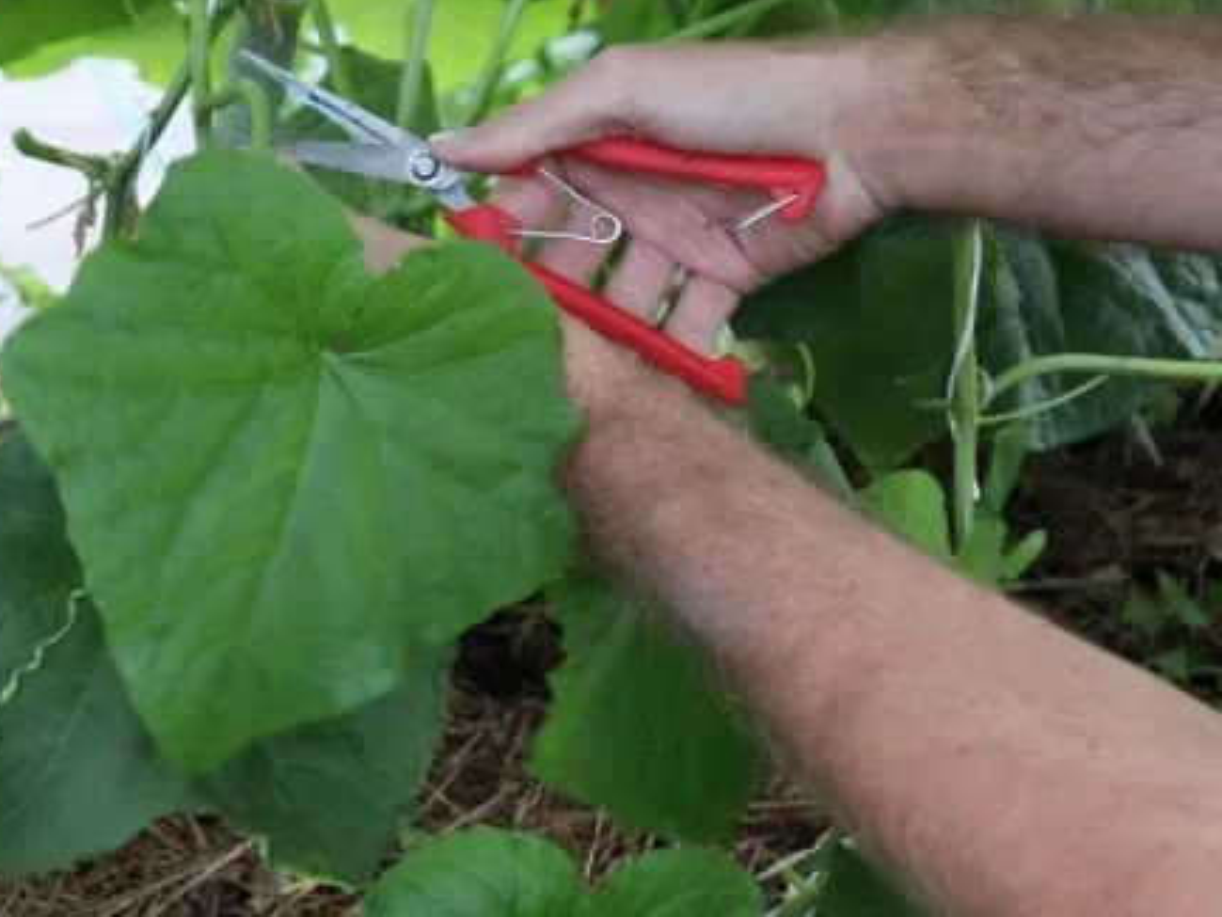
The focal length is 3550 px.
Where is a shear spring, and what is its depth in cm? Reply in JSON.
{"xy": [596, 224], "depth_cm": 110.3}
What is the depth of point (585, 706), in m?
1.16
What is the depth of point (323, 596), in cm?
94.9
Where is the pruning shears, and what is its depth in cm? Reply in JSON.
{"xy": [608, 227], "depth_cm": 110.0}
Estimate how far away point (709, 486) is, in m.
0.99
